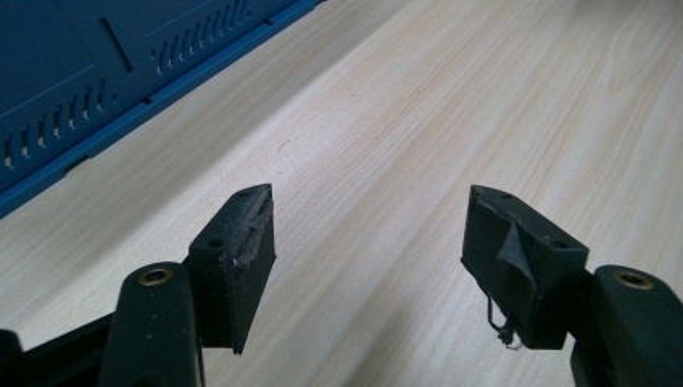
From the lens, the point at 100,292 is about 5.0 inches away.
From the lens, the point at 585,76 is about 8.1 inches away.
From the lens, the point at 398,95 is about 7.3 inches away.
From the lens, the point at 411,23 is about 8.6 inches away.
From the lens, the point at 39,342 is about 4.4 inches away.
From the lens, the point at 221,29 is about 7.0 inches away.
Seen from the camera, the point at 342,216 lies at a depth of 5.8 inches.
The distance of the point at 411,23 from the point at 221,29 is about 4.5 inches.
